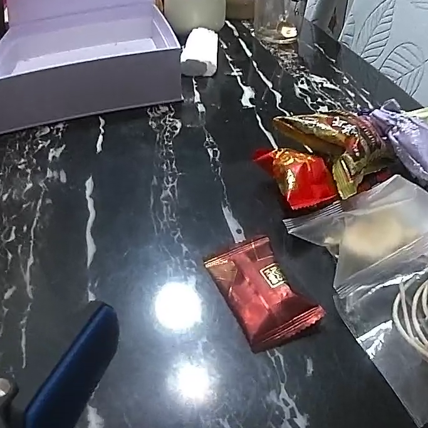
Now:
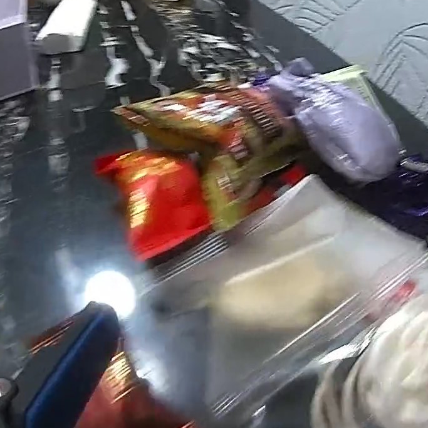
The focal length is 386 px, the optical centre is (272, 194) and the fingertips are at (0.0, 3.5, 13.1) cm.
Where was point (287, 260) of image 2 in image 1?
[379, 220]
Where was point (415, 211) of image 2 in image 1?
out of view
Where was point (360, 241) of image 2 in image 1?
[425, 213]
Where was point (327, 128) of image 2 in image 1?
[408, 145]
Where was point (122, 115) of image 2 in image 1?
[278, 123]
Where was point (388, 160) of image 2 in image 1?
out of view
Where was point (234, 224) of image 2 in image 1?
[348, 196]
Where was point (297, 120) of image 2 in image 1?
[389, 140]
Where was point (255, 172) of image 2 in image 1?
[364, 167]
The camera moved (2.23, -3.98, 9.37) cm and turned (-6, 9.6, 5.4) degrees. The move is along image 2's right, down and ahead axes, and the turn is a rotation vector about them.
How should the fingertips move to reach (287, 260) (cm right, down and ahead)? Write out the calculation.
Match in image 1: (379, 220)
Lens distortion: small
Corrected for the turn = (379, 220) rotated by (6, -9.6, -5.4) degrees = (312, 172)
Disparity in y = 172 − 260 = -88 px
Pixels from centre = 172 − 194 = -22 px
Depth = (focal length × move down − pixels from centre × move ahead) ÷ disparity = (386 × (-3.98) − (-22) × 9.37) ÷ (-88) = (-1536.28 − (-206.14)) ÷ (-88) = -1330.14 ÷ (-88) = 15.1 cm
Right of the camera = (x − centre x) × depth ÷ focal length = (287 − 272) × 15.1 ÷ 386 = 0.6 cm
Down from the camera = (y − centre y) × depth ÷ focal length = (260 − 194) × 15.1 ÷ 386 = 2.6 cm
From the fingertips = (right, down, depth) − fingertips = (0.6, 2.6, 15.1) − (0.0, 3.5, 13.1) = (0.6, -0.9, 2.0) cm
Between the fingers? no
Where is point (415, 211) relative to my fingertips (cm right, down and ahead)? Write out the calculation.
Match in image 1: out of view, so can't triangulate
Depth ≈ 20.4 cm
Right of the camera ≈ 7.9 cm
Down from the camera ≈ 1.0 cm
From the fingertips = (right, down, depth) − fingertips = (7.9, 1.0, 20.4) − (0.0, 3.5, 13.1) = (7.9, -2.5, 7.3) cm
Between the fingers? no
